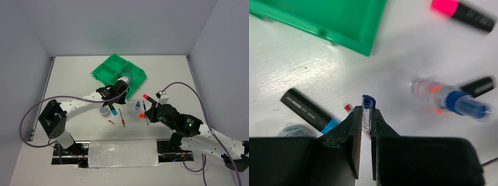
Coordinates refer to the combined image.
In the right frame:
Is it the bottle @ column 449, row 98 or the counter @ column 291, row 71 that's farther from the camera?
the counter
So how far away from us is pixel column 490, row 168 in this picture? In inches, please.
about 12 in
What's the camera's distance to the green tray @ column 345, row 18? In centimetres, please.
about 22 cm
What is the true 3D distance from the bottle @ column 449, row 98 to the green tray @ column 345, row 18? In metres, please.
about 0.17 m
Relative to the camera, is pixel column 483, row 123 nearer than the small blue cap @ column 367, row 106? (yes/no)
no
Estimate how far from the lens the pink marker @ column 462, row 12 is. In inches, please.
about 9 in
